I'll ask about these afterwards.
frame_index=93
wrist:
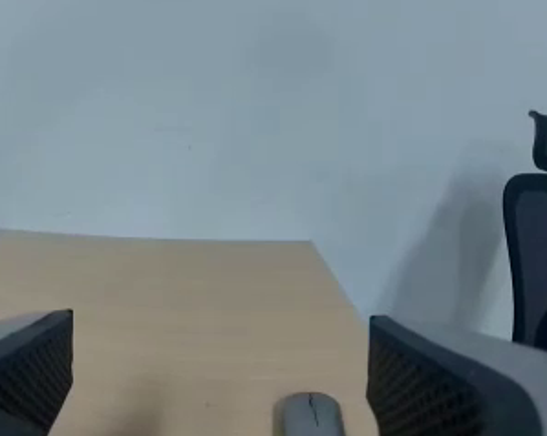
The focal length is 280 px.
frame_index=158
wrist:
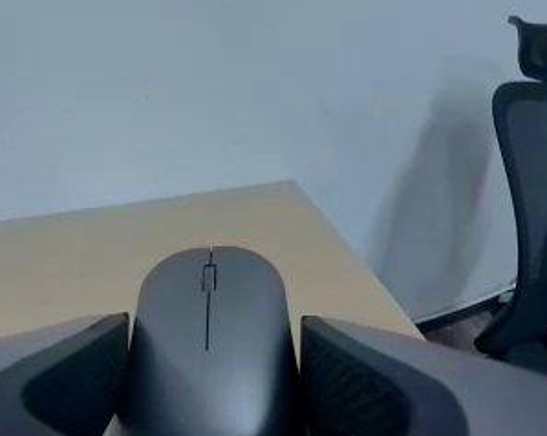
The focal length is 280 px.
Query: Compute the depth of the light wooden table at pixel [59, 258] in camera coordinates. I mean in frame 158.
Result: 0.418 metres
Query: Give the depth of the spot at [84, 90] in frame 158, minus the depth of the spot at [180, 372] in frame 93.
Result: 0.179 metres
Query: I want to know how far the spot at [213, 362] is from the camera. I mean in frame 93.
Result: 0.341 metres
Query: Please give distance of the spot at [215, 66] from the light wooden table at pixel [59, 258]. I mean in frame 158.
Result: 0.514 metres
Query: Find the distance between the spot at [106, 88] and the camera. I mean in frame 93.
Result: 0.574 metres
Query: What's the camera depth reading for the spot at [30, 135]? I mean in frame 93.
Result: 0.569 metres
